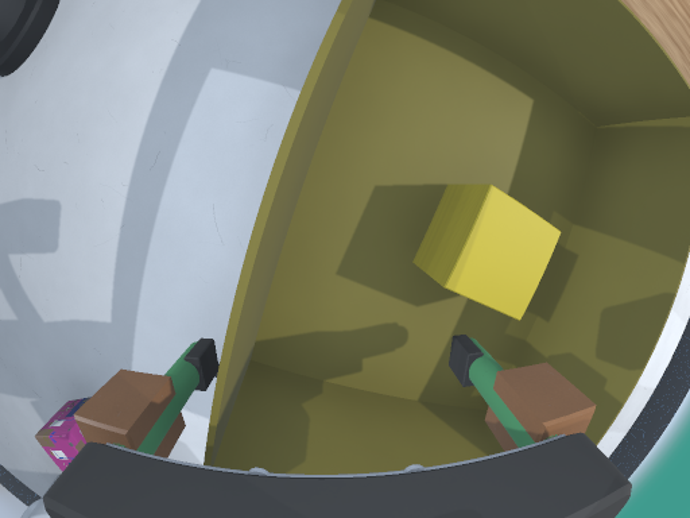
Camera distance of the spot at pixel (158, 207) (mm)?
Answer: It's 138 mm away.
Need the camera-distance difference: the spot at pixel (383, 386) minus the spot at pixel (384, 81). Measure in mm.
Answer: The spot at pixel (383, 386) sits 35 mm further back.
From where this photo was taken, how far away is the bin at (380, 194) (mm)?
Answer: Close to 143 mm.
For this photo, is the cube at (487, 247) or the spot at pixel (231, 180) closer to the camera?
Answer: The cube at (487, 247) is closer.
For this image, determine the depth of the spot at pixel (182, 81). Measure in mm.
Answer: It's roughly 125 mm from the lens.
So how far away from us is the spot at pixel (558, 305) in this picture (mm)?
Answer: 151 mm.
